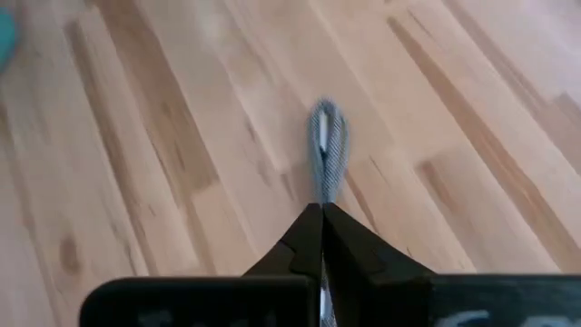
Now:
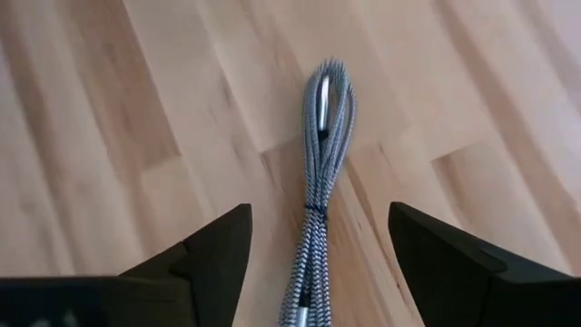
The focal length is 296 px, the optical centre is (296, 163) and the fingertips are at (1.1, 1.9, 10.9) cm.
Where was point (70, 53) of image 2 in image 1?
[137, 110]
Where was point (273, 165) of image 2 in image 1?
[290, 182]
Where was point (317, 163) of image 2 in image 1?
[323, 175]
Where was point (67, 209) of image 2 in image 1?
[141, 227]
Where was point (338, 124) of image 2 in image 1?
[336, 145]
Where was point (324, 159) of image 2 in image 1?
[328, 171]
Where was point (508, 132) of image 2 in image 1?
[476, 137]
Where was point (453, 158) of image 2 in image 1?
[433, 163]
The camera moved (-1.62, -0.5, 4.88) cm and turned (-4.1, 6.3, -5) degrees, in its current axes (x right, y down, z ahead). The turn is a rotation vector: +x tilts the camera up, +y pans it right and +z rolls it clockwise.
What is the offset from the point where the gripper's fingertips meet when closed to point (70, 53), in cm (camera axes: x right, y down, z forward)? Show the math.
In image 1: (137, 110)
Lens distortion: small
With the camera's turn undone = (137, 110) rotated by (4.1, -6.3, 5) degrees = (96, 67)
Disparity in x = 96 − 70 = 26 px
Pixels from centre = 96 − 296 = -200 px
Depth = (focal length × move right − pixels from centre × move ahead) ÷ disparity = (296 × (-1.62) − (-200) × 4.88) ÷ 26 = (-479.52 − (-976)) ÷ 26 = 496.48 ÷ 26 = 19.1 cm
Right of the camera ≈ -14.8 cm
Down from the camera ≈ -7.2 cm
Offset = (right, down, depth) − fingertips = (-14.8, -7.2, 19.1) − (1.1, 1.9, 10.9) = (-15.9, -9.1, 8.2) cm
If I closed now, would that point be between the fingertips? no
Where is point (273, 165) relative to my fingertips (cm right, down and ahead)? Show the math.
In image 1: (290, 182)
Lens distortion: small
With the camera's turn undone = (290, 182) rotated by (4.1, -6.3, 5) degrees = (257, 159)
Disparity in x = 257 − 273 = -16 px
Pixels from centre = 257 − 296 = -39 px
Depth = (focal length × move right − pixels from centre × move ahead) ÷ disparity = (296 × (-1.62) − (-39) × 4.88) ÷ (-16) = (-479.52 − (-190.32)) ÷ (-16) = -289.2 ÷ (-16) = 18.1 cm
Right of the camera = (x − centre x) × depth ÷ focal length = (273 − 296) × 18.1 ÷ 296 = -1.4 cm
Down from the camera = (y − centre y) × depth ÷ focal length = (165 − 163) × 18.1 ÷ 296 = 0.1 cm
Offset = (right, down, depth) − fingertips = (-1.4, 0.1, 18.1) − (1.1, 1.9, 10.9) = (-2.5, -1.8, 7.2) cm
If I closed now, would that point be between the fingertips? no
